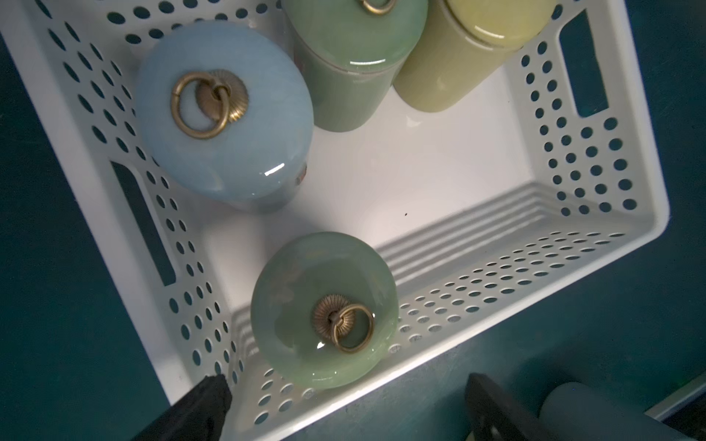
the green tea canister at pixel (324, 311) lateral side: Left
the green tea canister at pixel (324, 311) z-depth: 4.7 inches
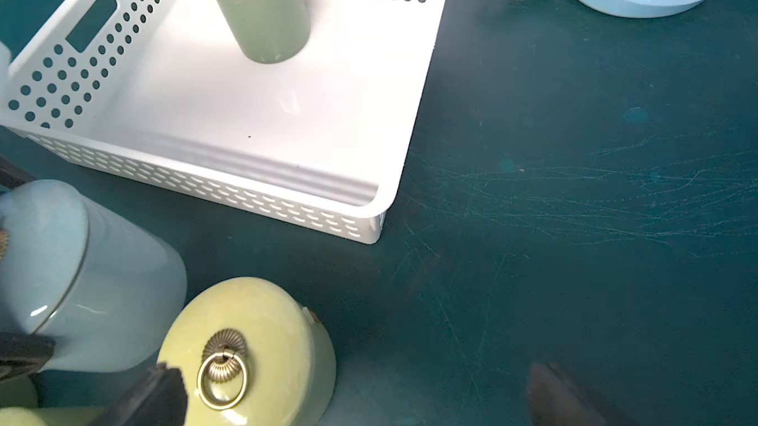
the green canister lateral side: Left
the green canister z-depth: 13.1 inches
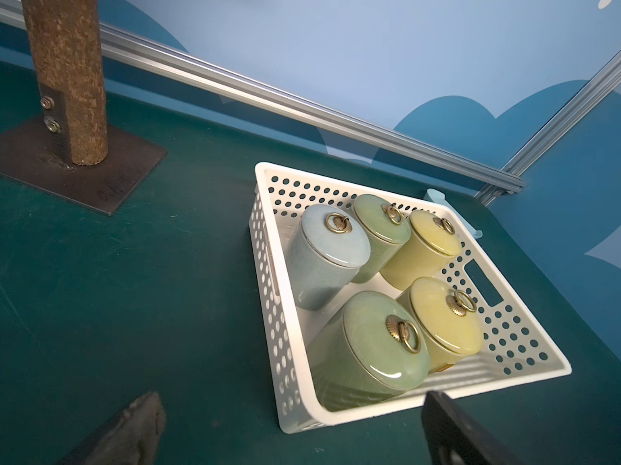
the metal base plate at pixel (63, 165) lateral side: Left
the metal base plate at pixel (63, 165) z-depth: 11.5 inches
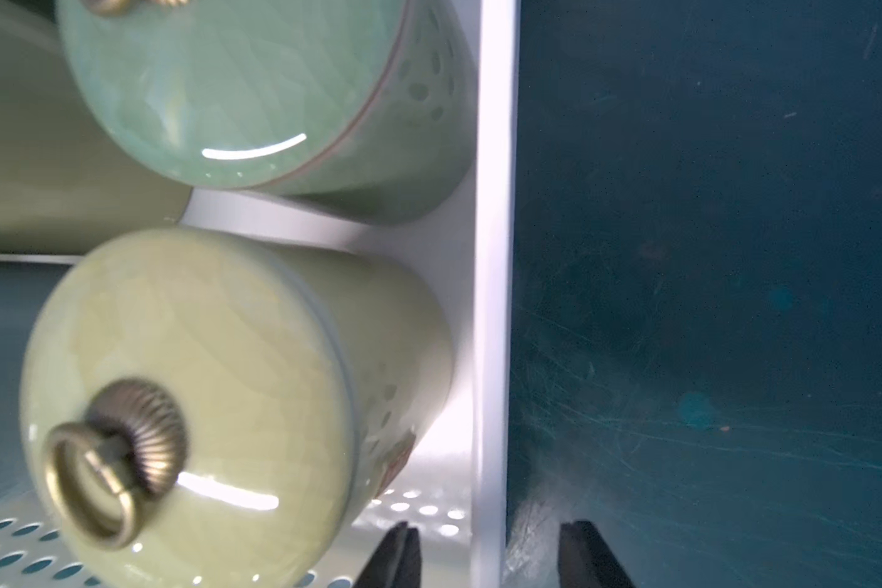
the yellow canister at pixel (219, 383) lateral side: Left
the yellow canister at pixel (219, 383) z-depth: 3.1 inches
